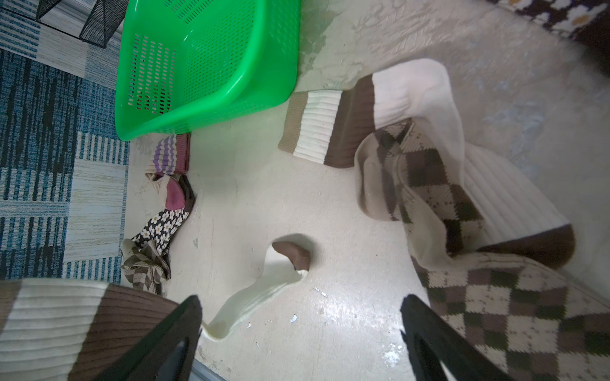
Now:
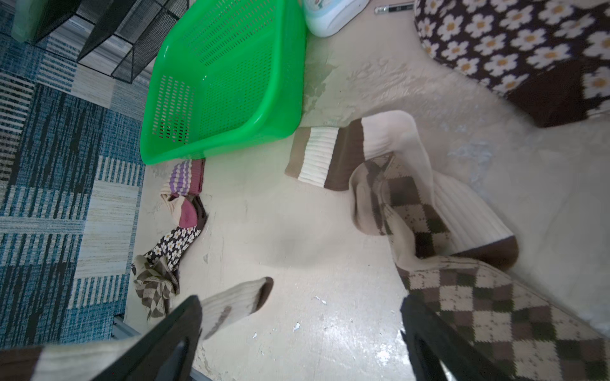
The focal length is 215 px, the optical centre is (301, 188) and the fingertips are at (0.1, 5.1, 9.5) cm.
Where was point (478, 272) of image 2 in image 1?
[524, 272]
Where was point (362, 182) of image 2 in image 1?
[371, 157]
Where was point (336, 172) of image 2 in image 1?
[338, 145]
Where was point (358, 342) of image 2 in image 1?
[363, 340]
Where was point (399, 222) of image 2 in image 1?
[423, 209]
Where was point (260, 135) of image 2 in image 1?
[247, 101]
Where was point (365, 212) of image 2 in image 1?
[373, 193]
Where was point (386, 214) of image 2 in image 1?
[405, 198]
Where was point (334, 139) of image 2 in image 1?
[336, 105]
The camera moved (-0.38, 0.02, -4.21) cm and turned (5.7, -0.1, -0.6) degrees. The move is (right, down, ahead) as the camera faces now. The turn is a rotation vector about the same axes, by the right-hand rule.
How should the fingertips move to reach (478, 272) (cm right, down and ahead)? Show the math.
In image 1: (524, 272)
Lens distortion: small
With the camera's turn undone = (524, 272) rotated by (-5.7, 0.1, 0.6) degrees = (534, 300)
Disparity in x = 534 - 478 = 56 px
Pixels from centre = 534 - 301 = 233 px
Depth = (focal length × move right - pixels from centre × move ahead) / disparity = (215 × (-0.38) - 233 × (-4.21)) / 56 = (-81.7 - (-980.93)) / 56 = 899.23 / 56 = 16.1 cm
Right of the camera ≈ 13.4 cm
Down from the camera ≈ 5.9 cm
From the fingertips = (right, down, depth) - fingertips = (13.4, 5.9, 16.1) - (0.1, 5.1, 9.5) = (13.3, 0.8, 6.6) cm
Between the fingers? no
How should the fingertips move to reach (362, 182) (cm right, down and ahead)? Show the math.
In image 1: (371, 157)
Lens distortion: small
With the camera's turn undone = (371, 157) rotated by (-5.7, 0.1, 0.6) degrees = (371, 179)
Disparity in x = 371 - 362 = 9 px, too small to triangulate
Depth ≈ 23.5 cm
Right of the camera = (x - centre x) × depth / focal length = (362 - 301) × 23.5 / 215 = 6.7 cm
Down from the camera = (y - centre y) × depth / focal length = (182 - 188) × 23.5 / 215 = -0.7 cm
From the fingertips = (right, down, depth) - fingertips = (6.7, -0.7, 23.5) - (0.1, 5.1, 9.5) = (6.6, -5.8, 14.0) cm
Between the fingers? no
